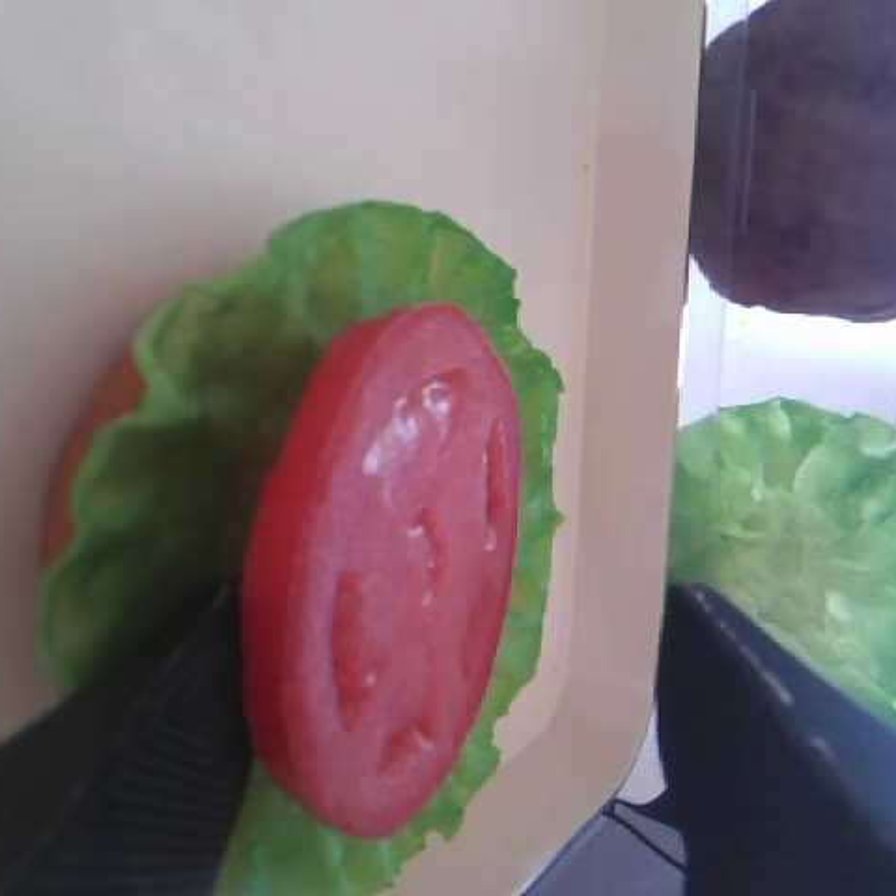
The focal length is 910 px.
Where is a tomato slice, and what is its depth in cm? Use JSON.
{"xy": [379, 568], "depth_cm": 11.5}
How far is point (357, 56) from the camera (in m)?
0.167
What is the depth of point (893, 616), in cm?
28.1
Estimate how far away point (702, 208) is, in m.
0.261
